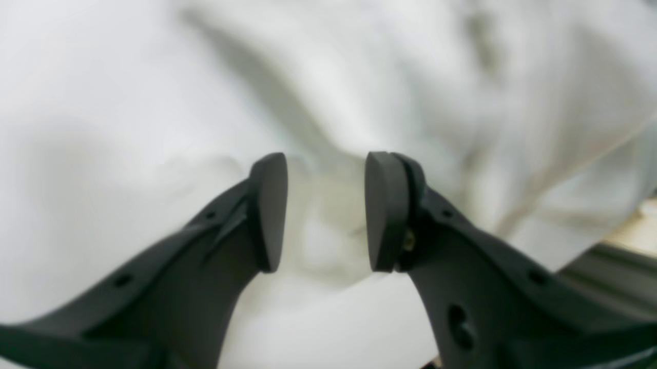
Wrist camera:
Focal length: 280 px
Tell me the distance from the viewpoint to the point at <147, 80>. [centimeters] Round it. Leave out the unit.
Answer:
16
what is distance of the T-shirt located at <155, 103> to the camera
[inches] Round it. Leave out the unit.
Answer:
6
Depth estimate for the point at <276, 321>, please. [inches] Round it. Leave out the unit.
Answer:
7
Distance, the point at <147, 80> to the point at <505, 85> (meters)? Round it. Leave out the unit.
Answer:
0.22
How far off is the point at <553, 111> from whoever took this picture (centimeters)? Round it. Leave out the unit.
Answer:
18
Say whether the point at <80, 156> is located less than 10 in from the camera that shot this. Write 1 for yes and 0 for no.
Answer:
1
